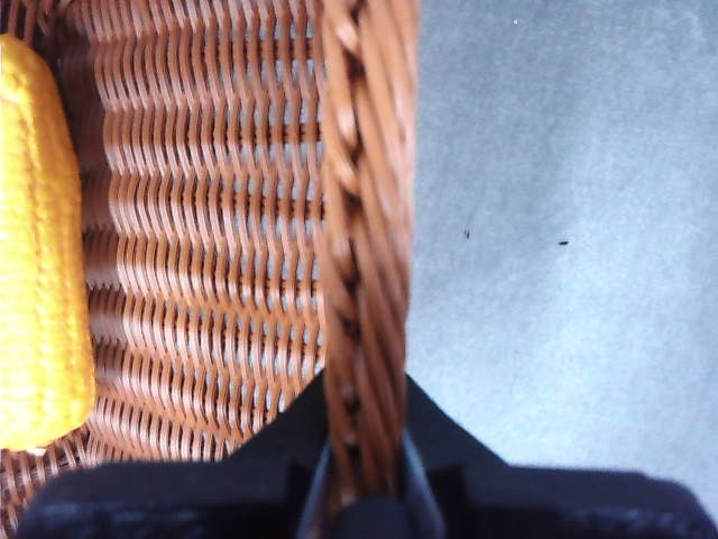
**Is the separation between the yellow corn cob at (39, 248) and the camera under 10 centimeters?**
No.

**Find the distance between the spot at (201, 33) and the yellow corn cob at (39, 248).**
10.6 centimeters.

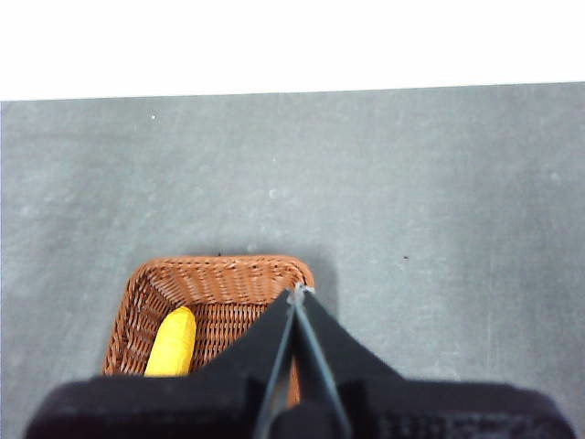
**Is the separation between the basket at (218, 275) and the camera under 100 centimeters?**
Yes.

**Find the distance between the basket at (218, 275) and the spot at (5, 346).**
26.1 centimeters.

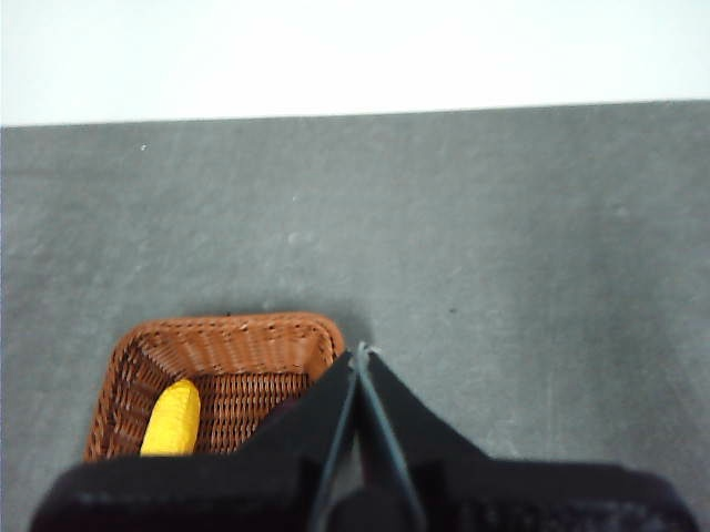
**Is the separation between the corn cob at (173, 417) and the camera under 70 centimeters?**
Yes.

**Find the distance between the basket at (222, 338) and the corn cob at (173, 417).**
7.2 centimeters.

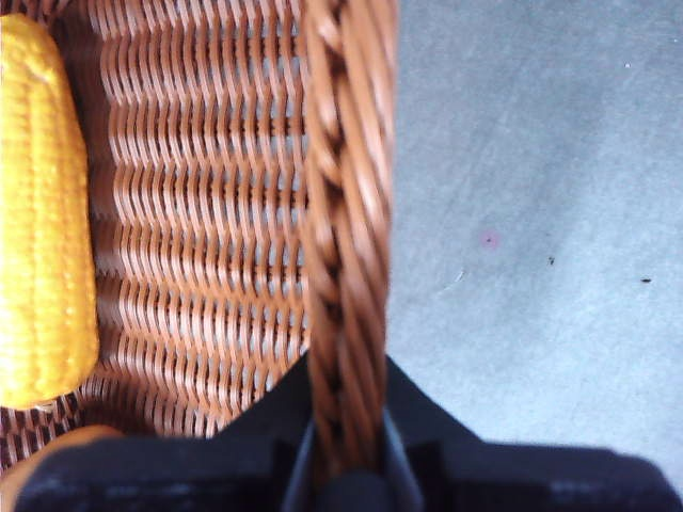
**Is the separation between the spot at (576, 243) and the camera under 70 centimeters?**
Yes.

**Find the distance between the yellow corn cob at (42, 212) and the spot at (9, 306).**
3.8 centimeters.

